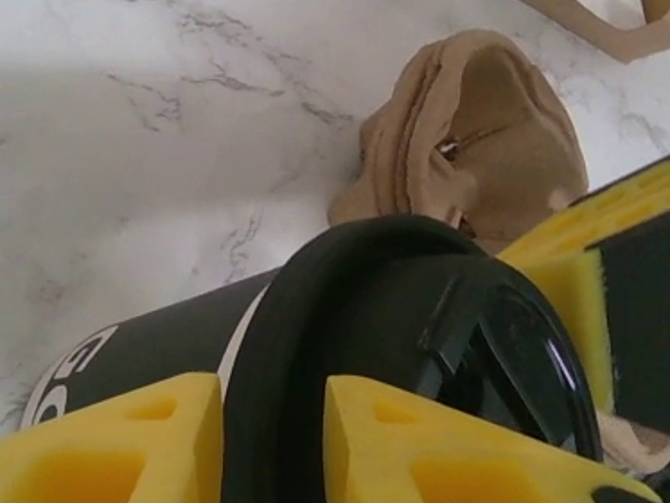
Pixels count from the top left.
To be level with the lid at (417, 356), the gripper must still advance 1.0 centimeters.
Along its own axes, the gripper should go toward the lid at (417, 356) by 2.0 centimeters right and 0.1 centimeters up.
